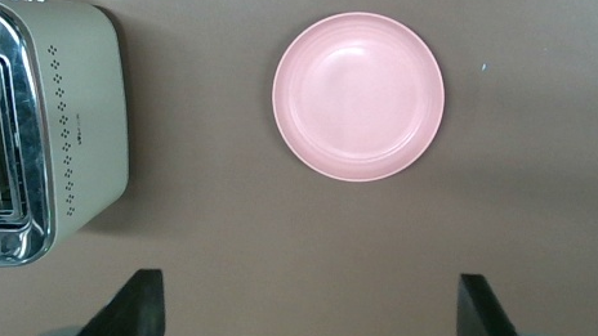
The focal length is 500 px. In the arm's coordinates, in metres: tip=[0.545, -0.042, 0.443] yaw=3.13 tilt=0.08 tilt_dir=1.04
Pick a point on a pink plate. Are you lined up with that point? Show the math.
Pink plate: at (358, 98)
Going straight down, the gripper lands at: (348, 107)
Offset right in the image ≈ 0.012 m
Offset up in the image ≈ 0.011 m
Image right, in the arm's axes = (cos(yaw), sin(yaw)) = (cos(3.13), sin(3.13)) = (-1.000, 0.012)
Image up, in the arm's axes = (-sin(yaw), cos(yaw)) = (-0.012, -1.000)
Move = offset right × image right + offset up × image up = 0.012 × (-1.000, 0.012) + 0.011 × (-0.012, -1.000) = (-0.012, -0.011) m
Target = tip + move = (0.545, -0.042) + (-0.012, -0.011) = (0.533, -0.053) m
Distance to move = √((-0.012)² + (-0.011)²) = 0.016 m
Lined up (within 0.02 m)? 0.016 < 0.02, so yes
